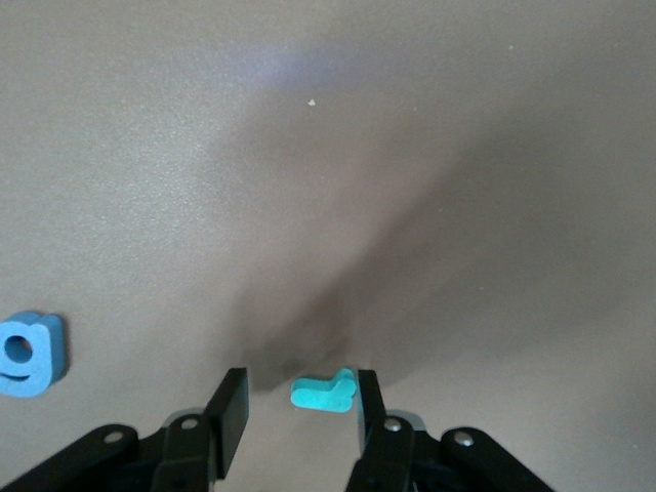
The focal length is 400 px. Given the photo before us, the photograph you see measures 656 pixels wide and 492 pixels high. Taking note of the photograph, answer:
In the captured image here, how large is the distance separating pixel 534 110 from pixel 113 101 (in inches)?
5.97

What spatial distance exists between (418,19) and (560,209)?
0.089m

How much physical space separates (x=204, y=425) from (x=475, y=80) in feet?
0.478

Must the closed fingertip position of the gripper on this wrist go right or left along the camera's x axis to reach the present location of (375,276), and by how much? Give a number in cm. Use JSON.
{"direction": "right", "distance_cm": 2.9}

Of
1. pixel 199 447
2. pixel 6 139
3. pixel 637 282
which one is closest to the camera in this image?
pixel 199 447

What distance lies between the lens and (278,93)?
0.459ft

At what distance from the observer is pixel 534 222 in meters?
0.155

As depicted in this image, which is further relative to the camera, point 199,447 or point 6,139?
point 6,139

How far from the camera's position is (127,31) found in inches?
5.24

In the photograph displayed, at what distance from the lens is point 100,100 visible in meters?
0.138

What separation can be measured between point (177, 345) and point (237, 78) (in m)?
0.106

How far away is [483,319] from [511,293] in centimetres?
1.6

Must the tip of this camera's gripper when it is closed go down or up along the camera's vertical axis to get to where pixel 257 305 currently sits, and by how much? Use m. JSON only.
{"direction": "up", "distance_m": 0.036}

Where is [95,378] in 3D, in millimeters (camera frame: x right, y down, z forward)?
(-97, 54, 163)

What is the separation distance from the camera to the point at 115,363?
162 mm

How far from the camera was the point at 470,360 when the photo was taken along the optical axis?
169mm

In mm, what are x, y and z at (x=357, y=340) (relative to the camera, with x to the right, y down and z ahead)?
(11, 38, 164)

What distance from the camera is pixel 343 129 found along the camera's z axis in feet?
0.472

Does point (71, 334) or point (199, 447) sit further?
point (71, 334)

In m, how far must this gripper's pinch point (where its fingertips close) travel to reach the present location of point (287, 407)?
0.013

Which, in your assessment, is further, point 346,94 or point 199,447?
point 346,94

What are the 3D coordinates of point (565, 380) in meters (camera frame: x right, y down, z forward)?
(0.103, 0.059, 0.173)

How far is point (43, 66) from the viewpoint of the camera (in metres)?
0.135

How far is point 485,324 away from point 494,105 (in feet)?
0.285

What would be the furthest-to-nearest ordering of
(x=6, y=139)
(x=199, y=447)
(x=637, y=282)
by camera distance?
(x=637, y=282), (x=6, y=139), (x=199, y=447)

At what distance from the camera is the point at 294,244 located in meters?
0.153

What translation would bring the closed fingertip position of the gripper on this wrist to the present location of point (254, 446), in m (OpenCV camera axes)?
(-0.023, 0.028, 0.010)
